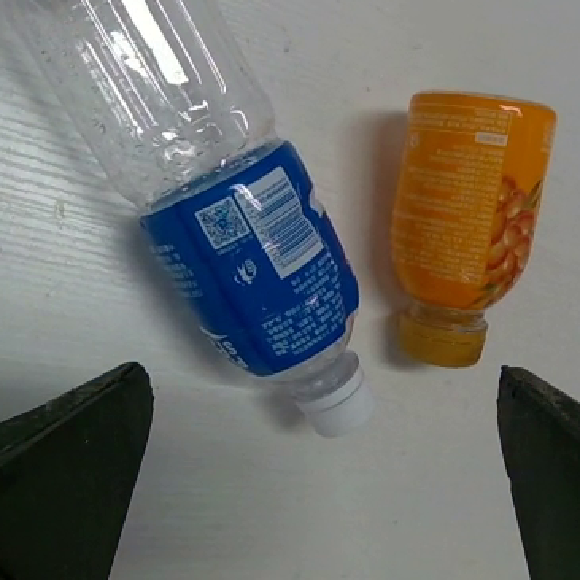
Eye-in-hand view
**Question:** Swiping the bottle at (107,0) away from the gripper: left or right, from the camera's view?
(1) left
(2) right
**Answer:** (1) left

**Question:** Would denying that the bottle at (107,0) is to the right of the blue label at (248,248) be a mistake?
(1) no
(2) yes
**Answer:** (1) no

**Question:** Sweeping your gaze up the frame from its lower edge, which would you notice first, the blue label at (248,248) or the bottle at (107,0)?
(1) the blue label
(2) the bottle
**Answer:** (1) the blue label

